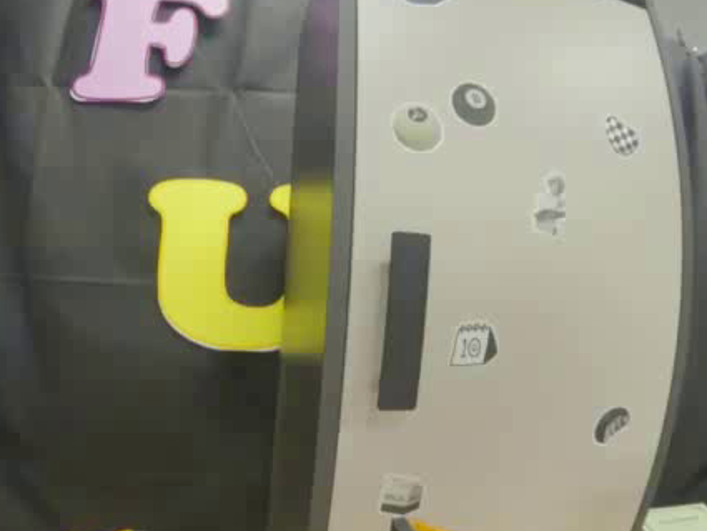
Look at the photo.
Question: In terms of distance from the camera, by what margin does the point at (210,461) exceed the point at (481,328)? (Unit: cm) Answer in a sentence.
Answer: Compared with the point at (481,328), the point at (210,461) is farther from the lens by 37.1 centimetres.

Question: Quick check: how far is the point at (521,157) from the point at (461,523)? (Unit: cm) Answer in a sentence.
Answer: The distance of the point at (521,157) from the point at (461,523) is about 36.6 centimetres.

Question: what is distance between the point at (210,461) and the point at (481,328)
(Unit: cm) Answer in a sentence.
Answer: The distance separating the point at (210,461) and the point at (481,328) is roughly 58.6 centimetres.

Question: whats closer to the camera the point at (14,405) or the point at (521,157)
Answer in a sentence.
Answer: In this photo, of the point at (14,405) and the point at (521,157), the one closer to the camera is the point at (521,157).

